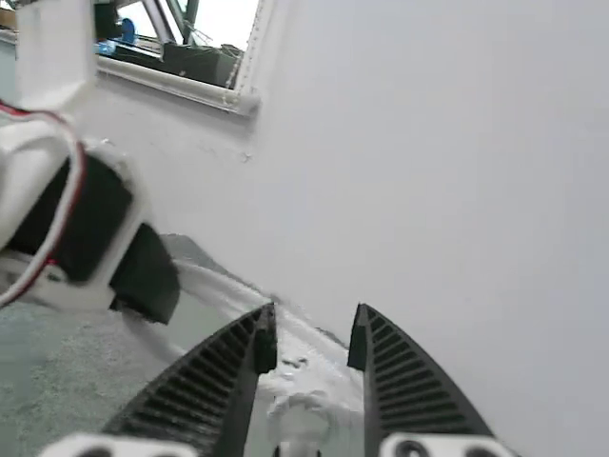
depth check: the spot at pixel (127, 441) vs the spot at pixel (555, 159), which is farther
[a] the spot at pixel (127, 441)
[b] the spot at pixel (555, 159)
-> [b]
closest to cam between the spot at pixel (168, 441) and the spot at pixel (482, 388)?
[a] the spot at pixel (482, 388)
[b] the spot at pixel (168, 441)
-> [b]
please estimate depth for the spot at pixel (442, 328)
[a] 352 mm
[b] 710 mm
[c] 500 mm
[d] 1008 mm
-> [c]
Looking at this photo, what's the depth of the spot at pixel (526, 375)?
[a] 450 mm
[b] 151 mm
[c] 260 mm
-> [a]
